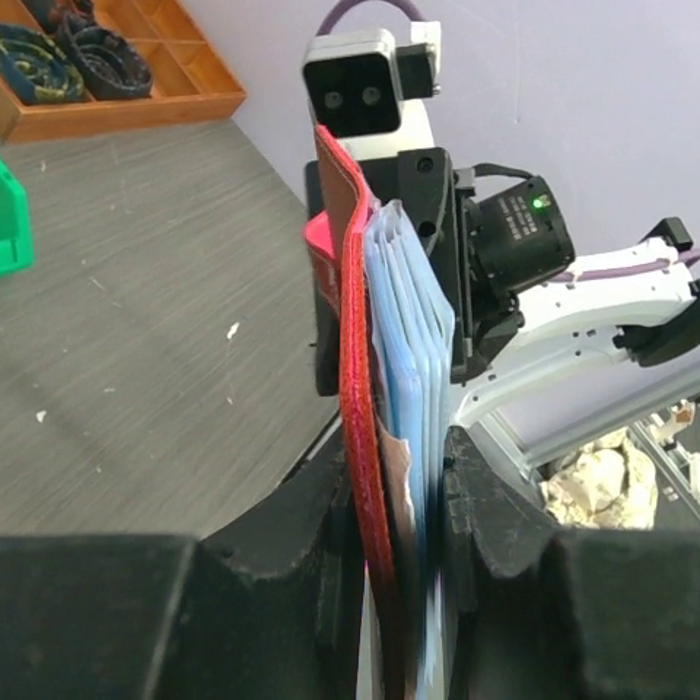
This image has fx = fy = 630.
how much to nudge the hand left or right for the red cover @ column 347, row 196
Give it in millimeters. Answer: Left 11 mm
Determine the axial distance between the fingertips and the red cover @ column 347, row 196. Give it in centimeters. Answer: 3.3 cm
